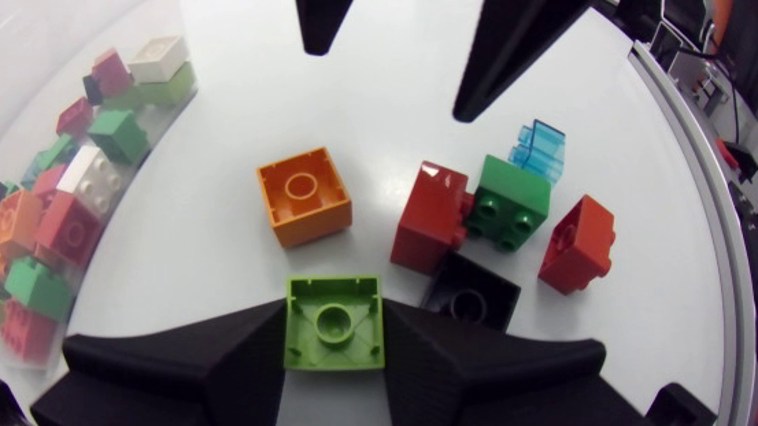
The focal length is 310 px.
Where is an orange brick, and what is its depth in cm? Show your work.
Position in the image: (309, 204)
Edge pixels: (292, 156), (318, 236)
Apparent size = √((318 - 292)² + (236 - 156)²) = 84 px
Physical size ≈ 3.6 cm
Distance from the camera = focal length · physical size / apparent size = 310 · 3.6 / 84 = 13.3 cm
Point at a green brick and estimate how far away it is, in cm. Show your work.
Position in the image: (333, 315)
Edge pixels: (332, 276), (334, 370)
Apparent size = √((334 - 332)² + (370 - 276)²) = 94 px
Physical size ≈ 3.3 cm
Distance from the camera = focal length · physical size / apparent size = 310 · 3.3 / 94 = 10.9 cm
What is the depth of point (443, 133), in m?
0.16
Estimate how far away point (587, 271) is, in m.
0.09
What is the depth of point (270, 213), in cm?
11.6
